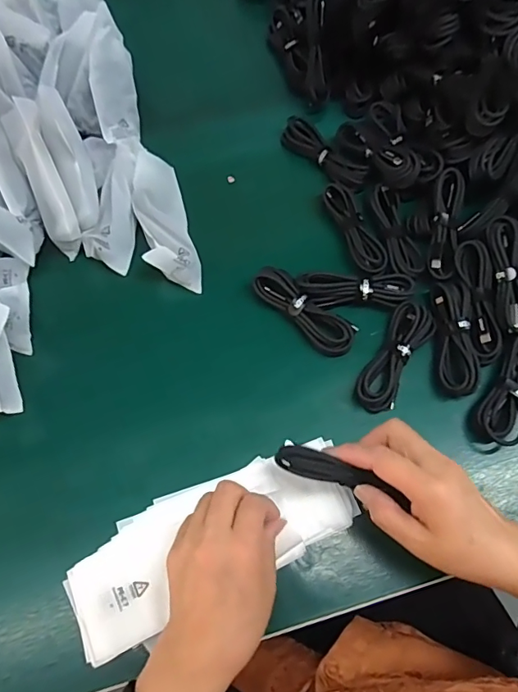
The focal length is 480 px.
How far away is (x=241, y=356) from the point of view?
1.582 feet

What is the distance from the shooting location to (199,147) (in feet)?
1.854

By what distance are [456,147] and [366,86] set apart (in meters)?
0.147

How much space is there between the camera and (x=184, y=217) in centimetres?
50.2

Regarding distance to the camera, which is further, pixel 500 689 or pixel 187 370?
pixel 187 370

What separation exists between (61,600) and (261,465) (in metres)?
0.188

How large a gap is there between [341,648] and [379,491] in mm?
139

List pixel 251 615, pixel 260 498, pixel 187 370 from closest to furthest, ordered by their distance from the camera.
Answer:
pixel 251 615 < pixel 260 498 < pixel 187 370

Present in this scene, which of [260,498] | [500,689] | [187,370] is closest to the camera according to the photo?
[500,689]

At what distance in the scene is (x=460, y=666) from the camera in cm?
35.8

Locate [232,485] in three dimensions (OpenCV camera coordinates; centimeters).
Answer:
(-2.0, 10.4, 34.7)

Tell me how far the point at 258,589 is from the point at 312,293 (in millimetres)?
267

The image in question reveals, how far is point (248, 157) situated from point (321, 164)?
8.2cm

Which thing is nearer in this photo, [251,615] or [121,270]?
[251,615]

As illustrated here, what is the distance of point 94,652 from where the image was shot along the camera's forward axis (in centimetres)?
33.4

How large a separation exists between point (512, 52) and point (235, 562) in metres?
0.456

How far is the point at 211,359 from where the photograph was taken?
48.2 centimetres

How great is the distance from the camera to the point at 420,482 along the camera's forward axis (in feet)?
1.023

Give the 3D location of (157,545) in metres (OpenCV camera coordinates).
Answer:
(-0.080, 0.159, 0.368)

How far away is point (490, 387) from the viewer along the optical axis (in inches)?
16.74

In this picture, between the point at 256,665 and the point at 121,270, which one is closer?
the point at 256,665

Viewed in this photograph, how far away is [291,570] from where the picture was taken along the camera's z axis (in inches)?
14.71

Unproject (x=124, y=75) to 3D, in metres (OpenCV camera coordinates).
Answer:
(-0.151, -0.303, 0.569)
